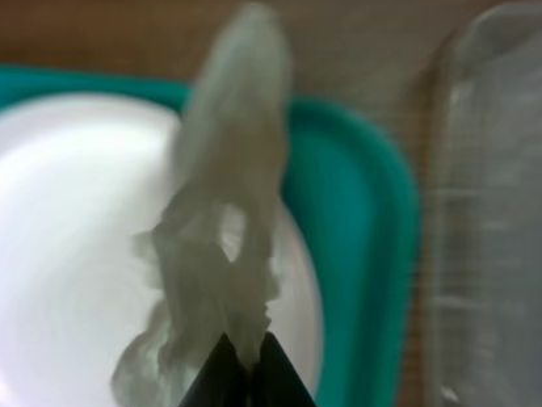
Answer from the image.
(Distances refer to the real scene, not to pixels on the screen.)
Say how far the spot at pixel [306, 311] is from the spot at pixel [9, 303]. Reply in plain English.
My estimate is 5.1 inches.
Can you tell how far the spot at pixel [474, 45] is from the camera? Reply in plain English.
The spot at pixel [474, 45] sits about 6.5 inches away.
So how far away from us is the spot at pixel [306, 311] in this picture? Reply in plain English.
Estimated at 7.1 inches.
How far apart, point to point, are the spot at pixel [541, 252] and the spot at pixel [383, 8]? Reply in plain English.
Somewhere around 4.4 inches.
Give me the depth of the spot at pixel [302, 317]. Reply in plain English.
7.1 inches, roughly.
